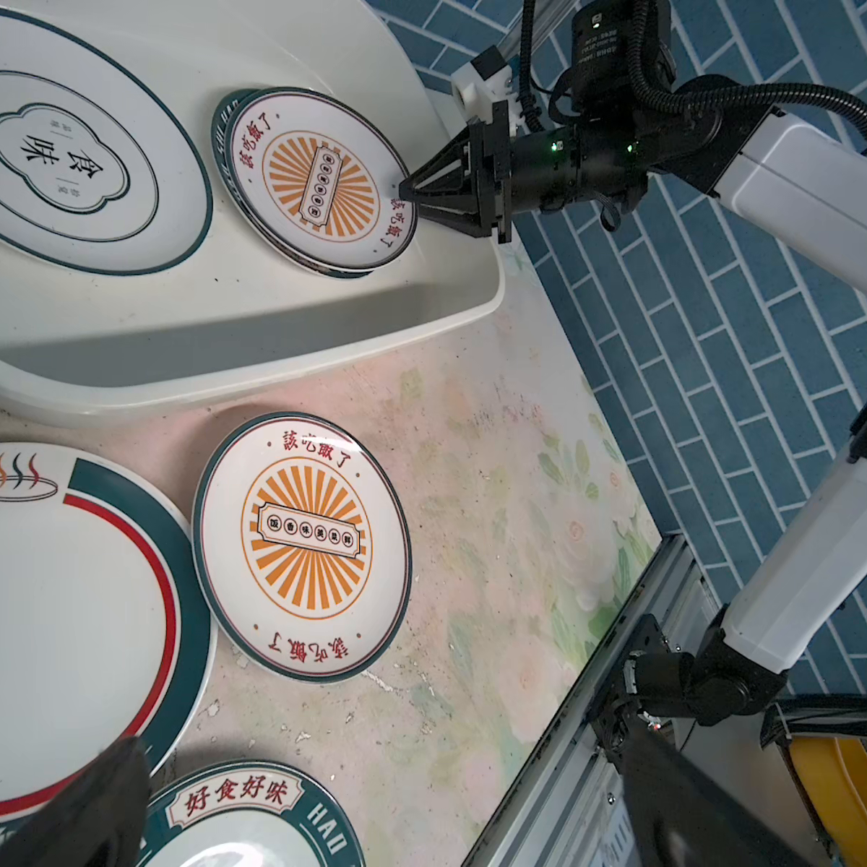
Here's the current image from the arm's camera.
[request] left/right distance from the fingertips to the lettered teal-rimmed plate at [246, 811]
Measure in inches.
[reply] I'd say 3.0 inches left.
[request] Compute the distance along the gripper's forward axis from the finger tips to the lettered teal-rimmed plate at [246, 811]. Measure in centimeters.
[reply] Roughly 10.7 centimeters.
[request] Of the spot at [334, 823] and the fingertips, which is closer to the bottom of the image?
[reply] The spot at [334, 823] is nearer the bottom of the image than the fingertips.
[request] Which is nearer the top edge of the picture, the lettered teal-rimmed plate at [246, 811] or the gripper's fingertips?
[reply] The gripper's fingertips are nearer the top of the picture than the lettered teal-rimmed plate at [246, 811].
